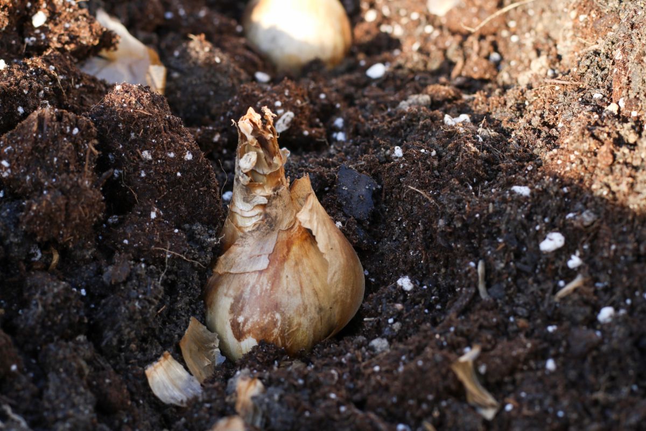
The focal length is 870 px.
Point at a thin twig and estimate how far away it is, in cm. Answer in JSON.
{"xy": [178, 256], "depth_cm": 25.3}
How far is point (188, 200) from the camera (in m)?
0.265
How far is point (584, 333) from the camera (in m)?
0.221
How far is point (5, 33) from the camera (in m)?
0.286
